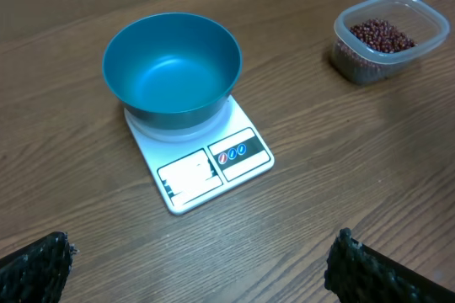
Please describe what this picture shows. A blue bowl rests on a white digital scale, with a clear plastic container of small dark red beans nearby and two dark gripper fingers visible at the bottom edge.
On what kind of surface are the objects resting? A brown wood-grain tabletop
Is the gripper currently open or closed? The gripper is open, with its two fingers spread apart.
Do we move right or left to line up with the white scale @ 216,163? right
What left-right and up-down translation of the end effector aligns it with the blue bowl @ 172,67, leaving depth alone, in inches? 2 inches left and 0 inches up, roughly.
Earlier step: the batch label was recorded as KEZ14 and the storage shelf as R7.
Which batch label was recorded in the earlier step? KEZ14
